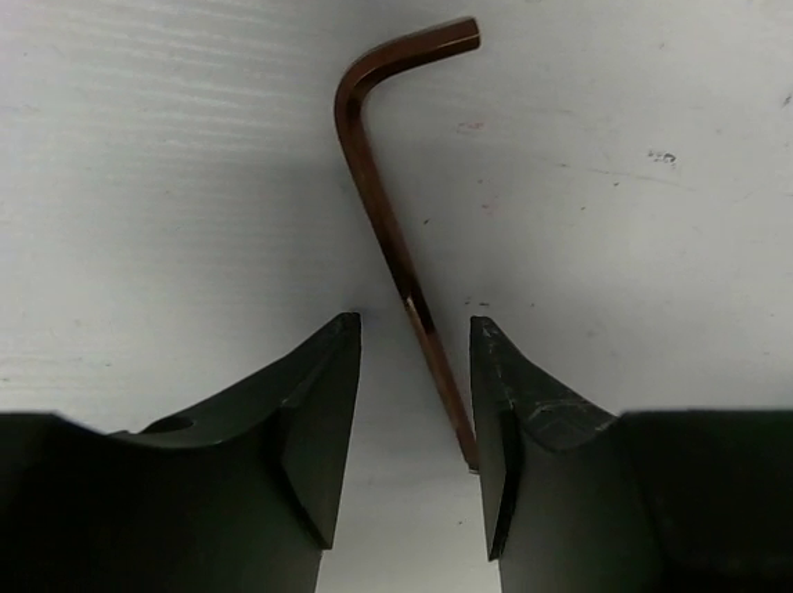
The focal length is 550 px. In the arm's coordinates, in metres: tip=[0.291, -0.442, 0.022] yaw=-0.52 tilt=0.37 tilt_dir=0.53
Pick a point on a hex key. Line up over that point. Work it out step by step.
Hex key: pixel (429, 46)
Where the gripper would land: (412, 324)
Offset right in the picture ≈ 0.006 m
Offset up in the picture ≈ 0.072 m
Picture right, in the arm's axes = (cos(yaw), sin(yaw)) = (cos(-0.52), sin(-0.52)) = (0.868, -0.497)
Picture up, in the arm's axes = (-sin(yaw), cos(yaw)) = (0.497, 0.868)
Move = offset right × picture right + offset up × picture up = 0.006 × (0.868, -0.497) + 0.072 × (0.497, 0.868) = (0.041, 0.060) m
Target = tip + move = (0.291, -0.442) + (0.041, 0.060) = (0.332, -0.382) m
Distance to move = √(0.041² + 0.060²) = 0.073 m
Lined up before the move (within 0.02 m)? 0.073 ≥ 0.02, so no
